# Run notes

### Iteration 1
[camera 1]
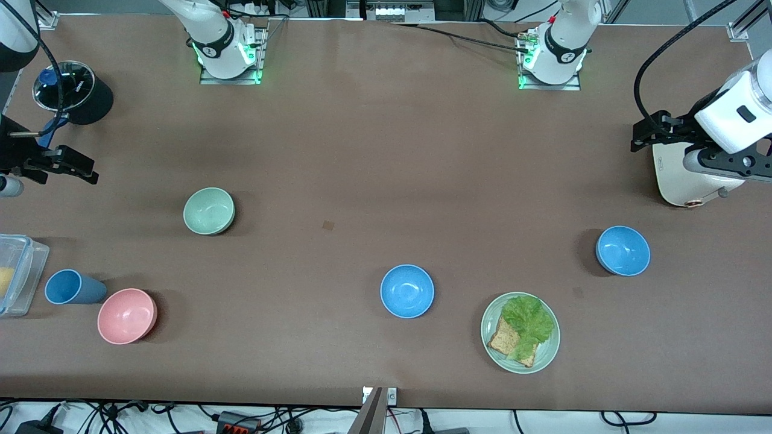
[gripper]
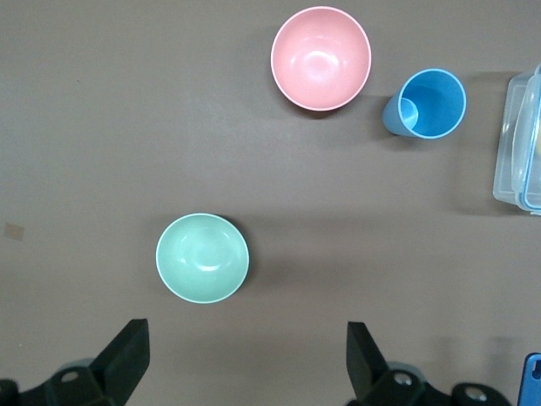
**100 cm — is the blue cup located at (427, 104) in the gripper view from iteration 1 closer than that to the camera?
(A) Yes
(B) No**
(A)

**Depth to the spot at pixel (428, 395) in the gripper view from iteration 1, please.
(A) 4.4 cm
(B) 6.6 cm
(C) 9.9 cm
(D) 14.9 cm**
(C)


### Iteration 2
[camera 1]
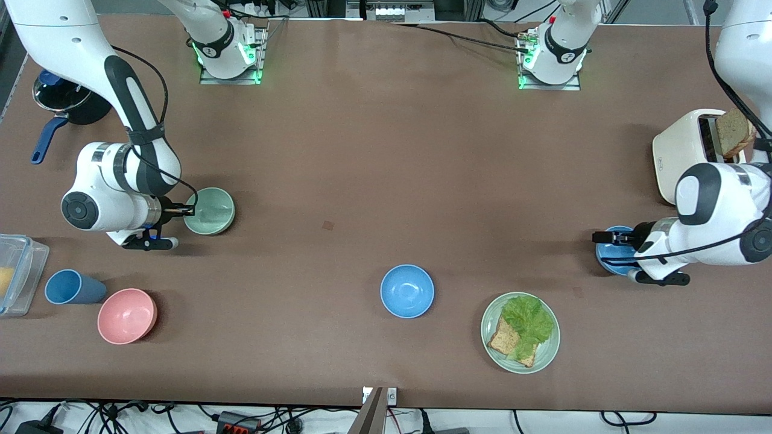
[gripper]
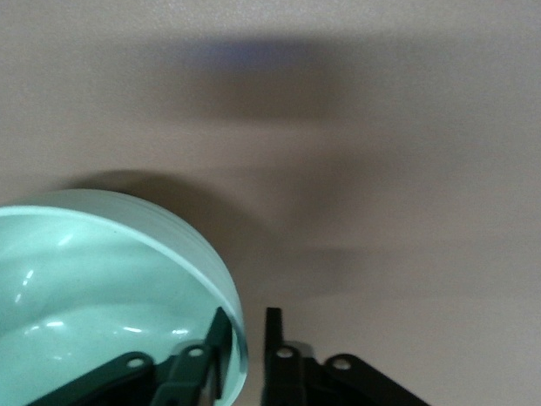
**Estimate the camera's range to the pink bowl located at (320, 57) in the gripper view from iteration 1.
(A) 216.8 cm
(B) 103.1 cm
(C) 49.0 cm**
(C)


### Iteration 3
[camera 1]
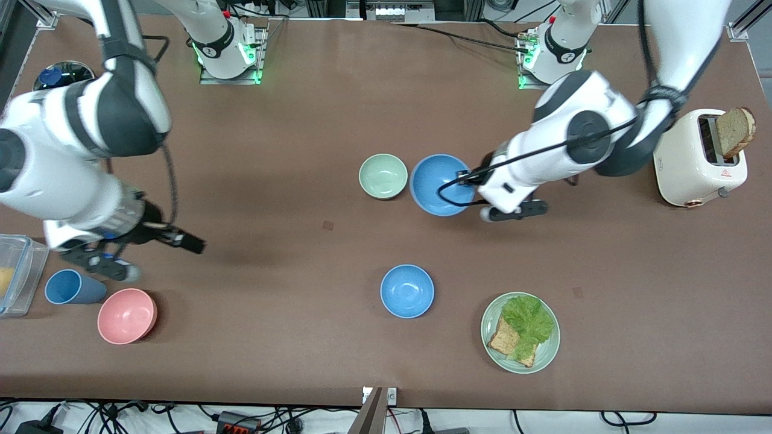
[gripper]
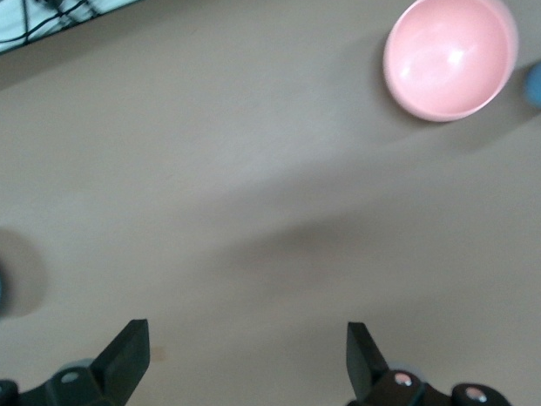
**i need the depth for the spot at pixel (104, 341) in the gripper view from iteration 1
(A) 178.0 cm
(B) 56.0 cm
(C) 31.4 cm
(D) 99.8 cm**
(B)

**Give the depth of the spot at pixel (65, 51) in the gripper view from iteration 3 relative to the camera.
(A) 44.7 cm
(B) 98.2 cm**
(A)

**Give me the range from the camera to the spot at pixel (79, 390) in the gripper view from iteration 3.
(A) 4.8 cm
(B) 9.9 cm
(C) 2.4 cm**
(B)

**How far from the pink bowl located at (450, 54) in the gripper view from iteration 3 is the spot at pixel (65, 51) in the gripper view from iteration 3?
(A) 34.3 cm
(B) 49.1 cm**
(B)

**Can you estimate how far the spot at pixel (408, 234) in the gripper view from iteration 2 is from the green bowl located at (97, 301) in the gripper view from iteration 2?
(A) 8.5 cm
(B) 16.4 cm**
(B)

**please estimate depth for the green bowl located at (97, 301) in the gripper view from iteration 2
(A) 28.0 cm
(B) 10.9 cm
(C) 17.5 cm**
(C)

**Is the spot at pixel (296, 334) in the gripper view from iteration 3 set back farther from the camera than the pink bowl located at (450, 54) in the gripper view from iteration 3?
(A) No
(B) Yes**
(B)

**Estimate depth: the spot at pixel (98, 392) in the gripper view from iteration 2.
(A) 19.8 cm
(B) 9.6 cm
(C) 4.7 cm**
(B)

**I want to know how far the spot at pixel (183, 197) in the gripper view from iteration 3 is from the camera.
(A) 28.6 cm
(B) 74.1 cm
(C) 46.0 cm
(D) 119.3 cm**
(C)

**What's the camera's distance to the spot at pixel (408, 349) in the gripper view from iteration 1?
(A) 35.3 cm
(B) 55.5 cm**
(B)

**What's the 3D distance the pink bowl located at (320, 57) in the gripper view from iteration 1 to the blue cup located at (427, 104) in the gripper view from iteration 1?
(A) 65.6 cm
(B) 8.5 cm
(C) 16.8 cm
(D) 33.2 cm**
(C)

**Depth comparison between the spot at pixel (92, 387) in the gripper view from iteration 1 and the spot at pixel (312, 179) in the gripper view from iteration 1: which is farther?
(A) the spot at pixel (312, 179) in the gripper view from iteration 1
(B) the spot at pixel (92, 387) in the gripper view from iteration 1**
(A)

